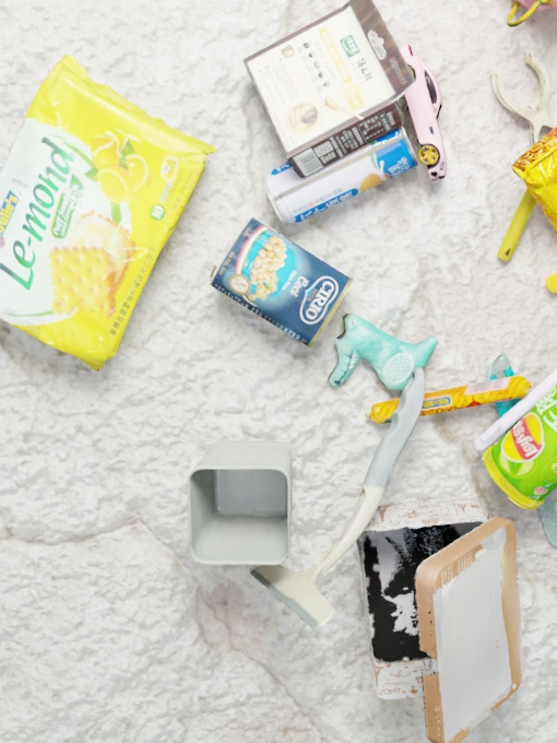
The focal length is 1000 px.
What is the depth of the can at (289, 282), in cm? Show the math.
Edge pixels: (229, 249), (331, 314)
Physical size ≈ 11.0 cm
Apparent size = √((331 − 229)² + (314 − 249)²) = 121 px
Depth = focal length × physical size / apparent size = 1000 × 11.0 / 121 = 90.9 cm
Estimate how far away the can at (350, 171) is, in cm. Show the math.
Edge pixels: (271, 203), (409, 140)
Physical size ≈ 13.7 cm
Apparent size = √((409 − 271)² + (203 − 140)²) = 152 px
Depth = focal length × physical size / apparent size = 1000 × 13.7 / 152 = 90.1 cm
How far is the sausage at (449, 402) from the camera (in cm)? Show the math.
Edge pixels: (368, 414), (531, 385)
Physical size ≈ 15.8 cm
Apparent size = √((531 − 368)² + (414 − 385)²) = 166 px
Depth = focal length × physical size / apparent size = 1000 × 15.8 / 166 = 95.2 cm
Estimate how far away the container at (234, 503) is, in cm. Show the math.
Edge pixels: (240, 441), (240, 565)
Physical size ≈ 11.5 cm
Apparent size = 565 − 441 = 124 px
Depth = focal length × physical size / apparent size = 1000 × 11.5 / 124 = 92.7 cm
